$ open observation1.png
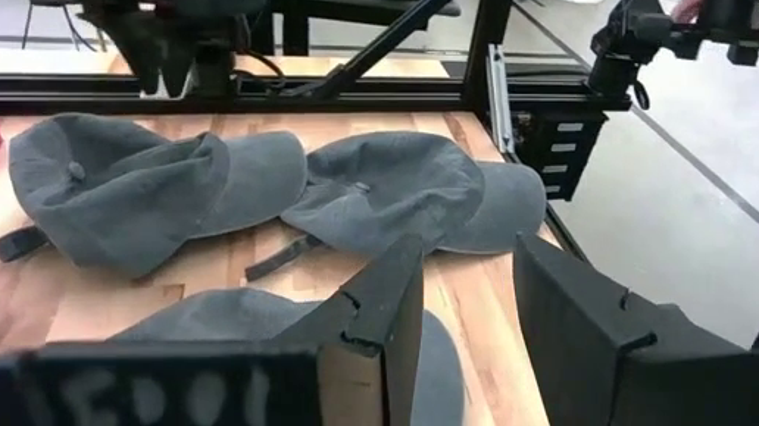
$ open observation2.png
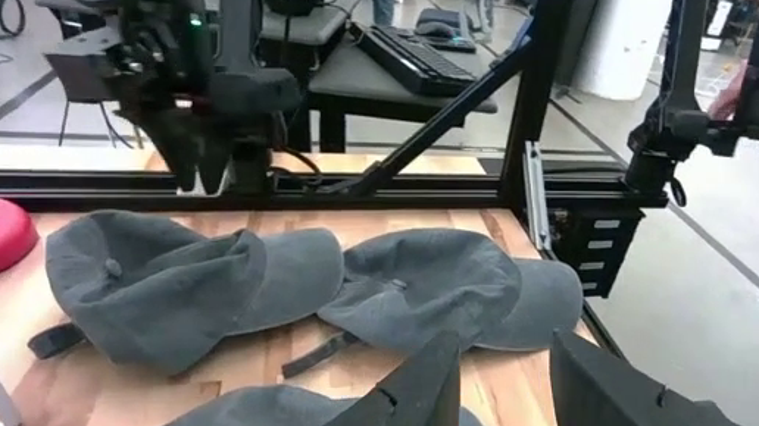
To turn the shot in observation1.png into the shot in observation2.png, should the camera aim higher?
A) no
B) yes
B
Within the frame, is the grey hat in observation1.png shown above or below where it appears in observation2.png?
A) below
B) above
B
